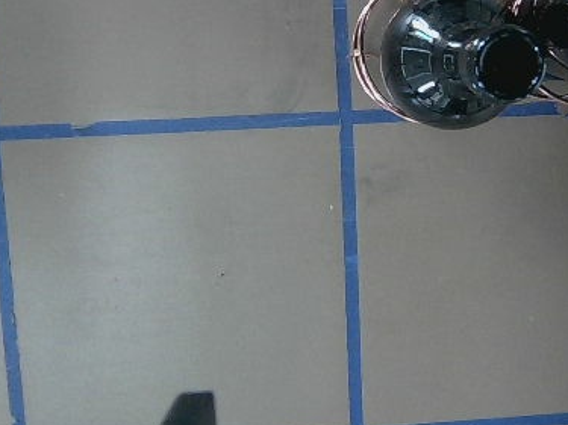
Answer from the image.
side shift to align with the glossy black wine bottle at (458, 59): 0.02 metres to the right
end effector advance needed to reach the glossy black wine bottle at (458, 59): 0.13 metres
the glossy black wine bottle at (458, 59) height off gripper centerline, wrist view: 0.08 metres up
